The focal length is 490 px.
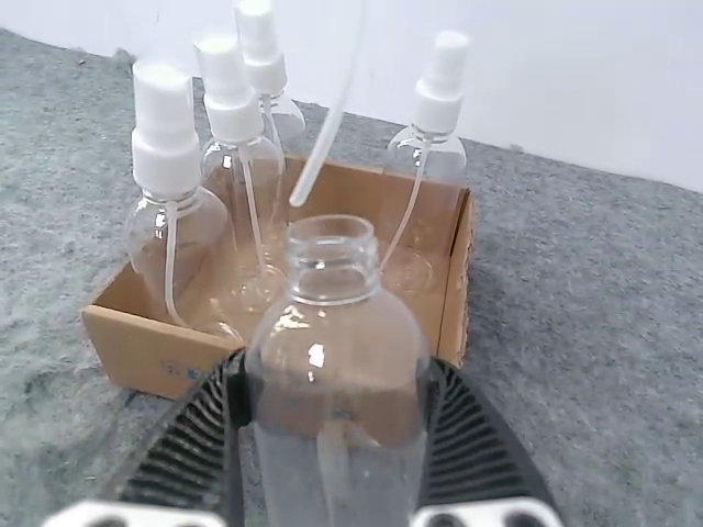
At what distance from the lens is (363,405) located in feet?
0.375

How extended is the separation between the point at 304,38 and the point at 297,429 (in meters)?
0.485

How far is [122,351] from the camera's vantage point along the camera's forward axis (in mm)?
253

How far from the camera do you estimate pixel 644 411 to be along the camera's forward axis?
0.291m

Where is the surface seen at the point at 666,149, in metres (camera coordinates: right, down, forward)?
(0.278, -0.106, 0.454)

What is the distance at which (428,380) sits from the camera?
119 mm

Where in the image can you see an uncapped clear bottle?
(335, 331)

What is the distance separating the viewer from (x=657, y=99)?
429 millimetres

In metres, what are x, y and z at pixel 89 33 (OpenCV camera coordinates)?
(-0.320, -0.273, 0.583)

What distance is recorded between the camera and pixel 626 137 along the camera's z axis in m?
0.457

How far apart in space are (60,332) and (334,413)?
25.7 cm

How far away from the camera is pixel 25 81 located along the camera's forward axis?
21.50 inches

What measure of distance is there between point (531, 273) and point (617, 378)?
9.2 cm

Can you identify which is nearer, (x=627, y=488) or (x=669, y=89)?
(x=627, y=488)

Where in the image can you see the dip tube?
(317, 157)

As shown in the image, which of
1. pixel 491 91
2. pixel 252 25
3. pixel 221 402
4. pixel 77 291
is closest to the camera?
pixel 221 402

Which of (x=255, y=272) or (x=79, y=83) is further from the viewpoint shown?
(x=79, y=83)

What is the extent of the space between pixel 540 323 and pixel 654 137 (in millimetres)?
242

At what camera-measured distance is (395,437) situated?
0.117 meters
